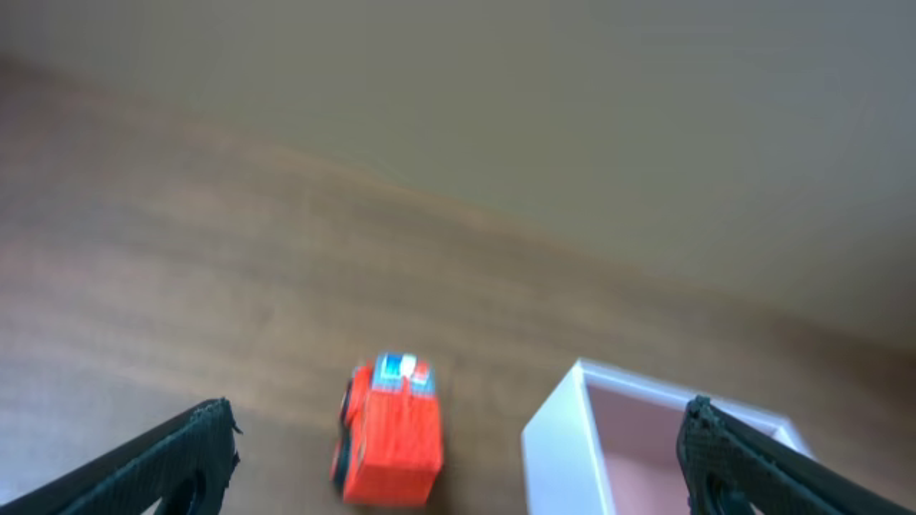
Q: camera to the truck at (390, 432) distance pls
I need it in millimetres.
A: approx. 267 millimeters
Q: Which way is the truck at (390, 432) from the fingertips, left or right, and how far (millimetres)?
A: left by 39 millimeters
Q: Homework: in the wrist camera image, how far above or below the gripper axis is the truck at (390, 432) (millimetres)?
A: down by 135 millimeters
